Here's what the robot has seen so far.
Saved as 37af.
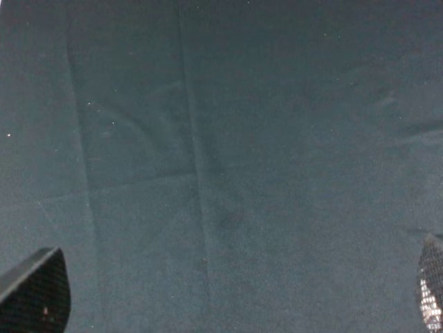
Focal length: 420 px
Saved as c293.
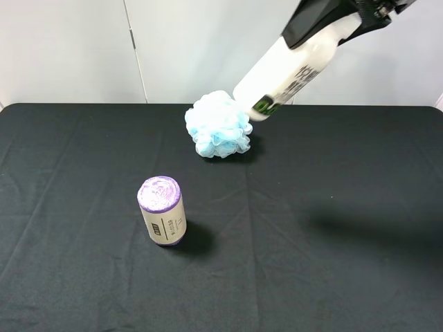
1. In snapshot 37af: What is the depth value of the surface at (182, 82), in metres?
0.462 metres
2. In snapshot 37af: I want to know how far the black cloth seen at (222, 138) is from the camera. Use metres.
0.420 metres
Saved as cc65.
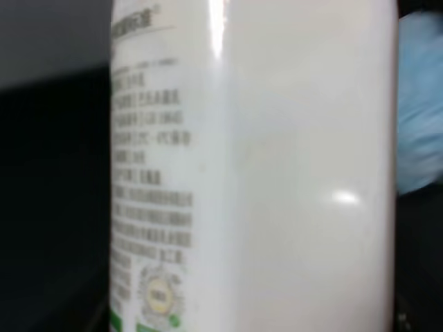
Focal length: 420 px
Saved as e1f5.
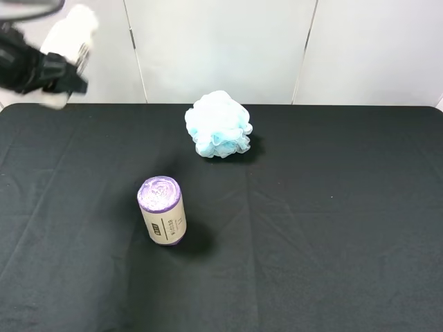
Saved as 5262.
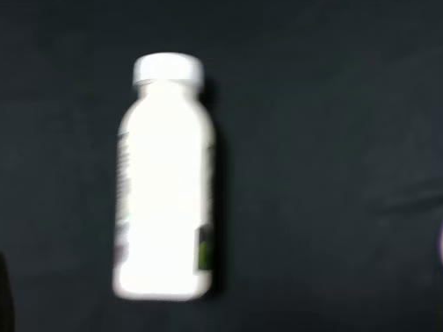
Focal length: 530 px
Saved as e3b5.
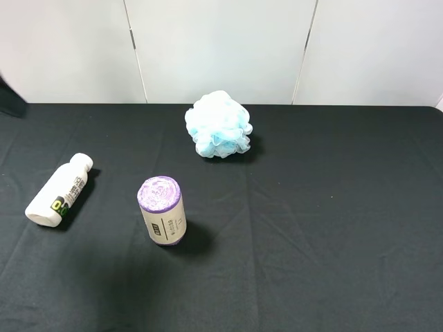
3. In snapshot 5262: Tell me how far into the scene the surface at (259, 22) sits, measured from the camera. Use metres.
0.389 metres
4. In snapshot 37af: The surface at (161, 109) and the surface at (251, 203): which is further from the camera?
the surface at (161, 109)
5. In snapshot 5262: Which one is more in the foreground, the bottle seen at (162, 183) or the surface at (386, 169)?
the bottle seen at (162, 183)
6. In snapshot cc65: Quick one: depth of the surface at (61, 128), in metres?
0.383 metres
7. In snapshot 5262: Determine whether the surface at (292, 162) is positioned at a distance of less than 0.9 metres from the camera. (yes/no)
yes
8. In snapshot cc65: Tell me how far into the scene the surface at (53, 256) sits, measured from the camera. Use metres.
0.335 metres
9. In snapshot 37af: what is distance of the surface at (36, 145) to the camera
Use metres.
0.430 metres
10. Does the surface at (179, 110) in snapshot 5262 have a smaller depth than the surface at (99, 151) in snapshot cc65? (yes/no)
yes
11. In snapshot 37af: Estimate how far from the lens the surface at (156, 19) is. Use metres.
0.514 metres
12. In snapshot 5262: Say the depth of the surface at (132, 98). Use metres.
0.371 metres
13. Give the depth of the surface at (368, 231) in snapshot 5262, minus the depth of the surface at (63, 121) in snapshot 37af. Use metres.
-0.065 metres
